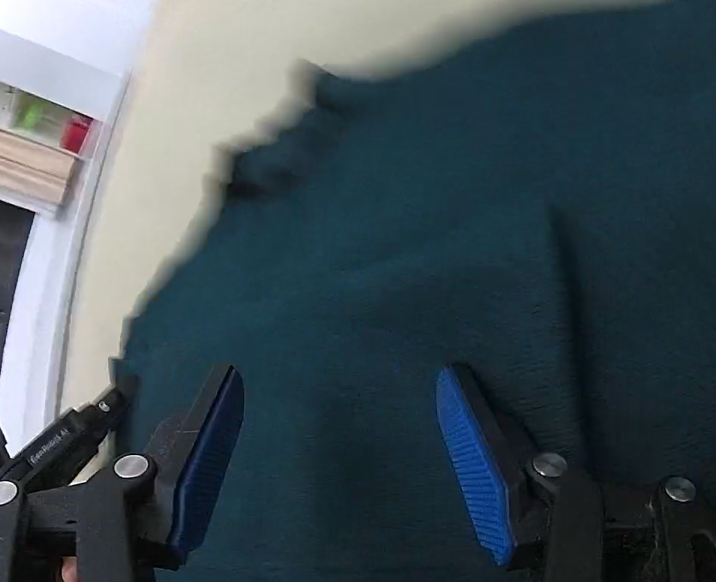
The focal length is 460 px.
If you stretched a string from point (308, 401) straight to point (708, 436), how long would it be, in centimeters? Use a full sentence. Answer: A straight line from point (308, 401) to point (708, 436) would be 13.5 centimeters long.
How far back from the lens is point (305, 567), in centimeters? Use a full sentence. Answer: Point (305, 567) lies at roughly 15.1 centimeters from the camera.
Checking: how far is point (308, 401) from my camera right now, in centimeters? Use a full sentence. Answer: Point (308, 401) is at a depth of 17.2 centimeters.
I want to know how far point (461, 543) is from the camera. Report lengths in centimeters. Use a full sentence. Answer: The depth at point (461, 543) is 11.8 centimeters.
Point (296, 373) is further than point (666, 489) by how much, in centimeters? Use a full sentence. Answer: Subtracting the depth of point (666, 489) from that of point (296, 373) gives 11.2 centimeters.
